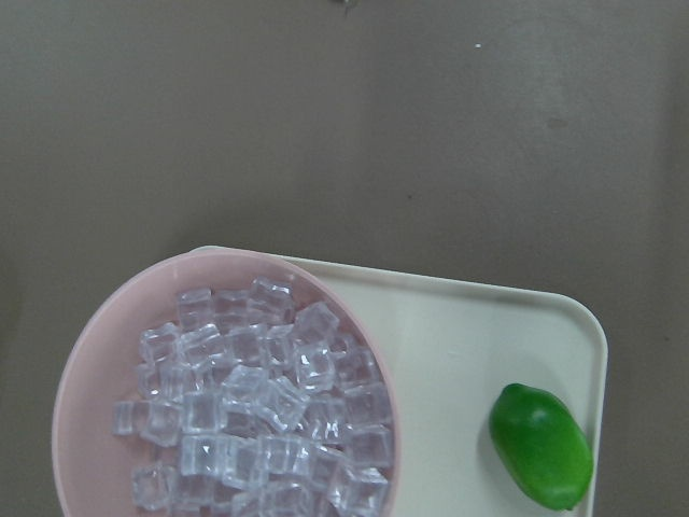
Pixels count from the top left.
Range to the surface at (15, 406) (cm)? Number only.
40.9

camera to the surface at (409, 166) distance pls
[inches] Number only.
14.4

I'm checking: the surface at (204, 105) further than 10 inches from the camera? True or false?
true

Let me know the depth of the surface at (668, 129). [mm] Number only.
331

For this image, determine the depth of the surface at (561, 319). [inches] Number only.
12.8

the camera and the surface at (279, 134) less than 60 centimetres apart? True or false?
true

